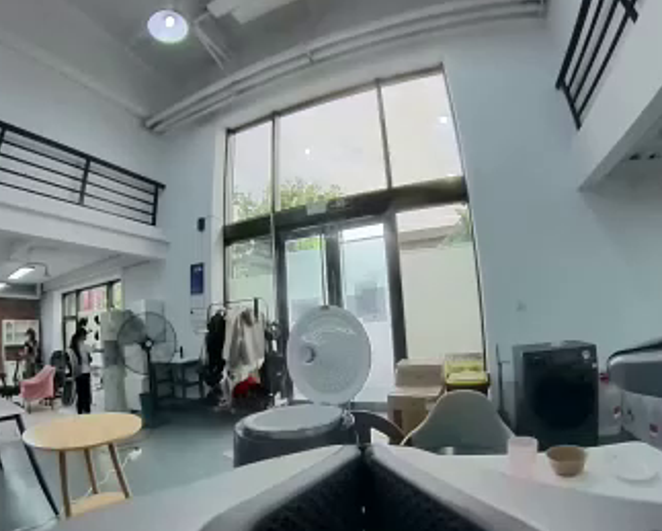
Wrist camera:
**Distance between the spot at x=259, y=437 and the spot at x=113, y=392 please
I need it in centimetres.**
roughly 711 centimetres

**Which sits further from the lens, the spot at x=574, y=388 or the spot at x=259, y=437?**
the spot at x=574, y=388

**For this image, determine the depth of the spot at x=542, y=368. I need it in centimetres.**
roughly 240 centimetres

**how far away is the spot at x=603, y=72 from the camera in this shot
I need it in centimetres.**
roughly 249 centimetres

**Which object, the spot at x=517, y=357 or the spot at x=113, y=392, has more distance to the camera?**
the spot at x=113, y=392

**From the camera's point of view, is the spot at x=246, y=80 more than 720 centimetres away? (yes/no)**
no

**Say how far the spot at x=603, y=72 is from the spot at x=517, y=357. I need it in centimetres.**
roughly 336 centimetres

